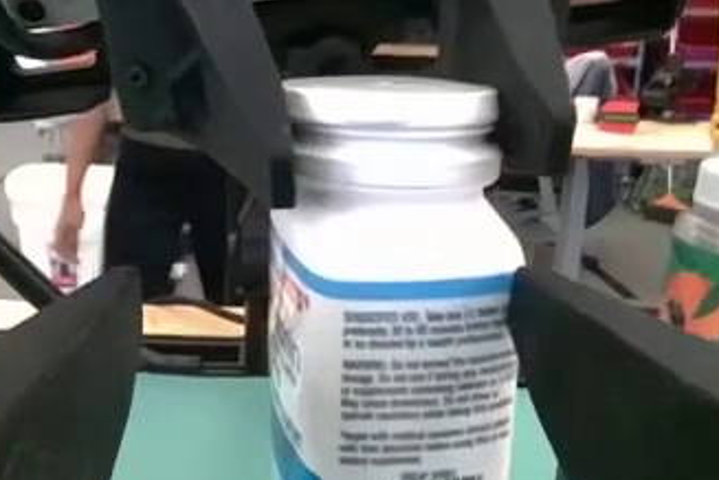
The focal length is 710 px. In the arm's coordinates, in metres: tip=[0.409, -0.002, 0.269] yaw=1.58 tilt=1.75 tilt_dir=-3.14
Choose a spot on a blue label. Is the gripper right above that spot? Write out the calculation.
Blue label: pixel (396, 331)
Spot straight below the gripper: (324, 324)
Error right in the picture ≈ 0.011 m
Error up in the picture ≈ -0.001 m
Picture right, in the arm's axes = (cos(yaw), sin(yaw)) = (cos(1.58), sin(1.58)) = (-0.009, 1.000)
Picture up, in the arm's axes = (-sin(yaw), cos(yaw)) = (-1.000, -0.009)
Move = error right * picture right + error up * picture up = 0.011 * (-0.009, 1.000) + (-0.001) * (-1.000, -0.009) = (0.001, 0.011) m
New position = tip + move = (0.409, -0.002) + (0.001, 0.011) = (0.410, 0.009) m
Distance to move = sqrt(0.001^2 + 0.011^2) = 0.011 m
Lined up (within 0.02 m)? 0.011 < 0.02, so yes
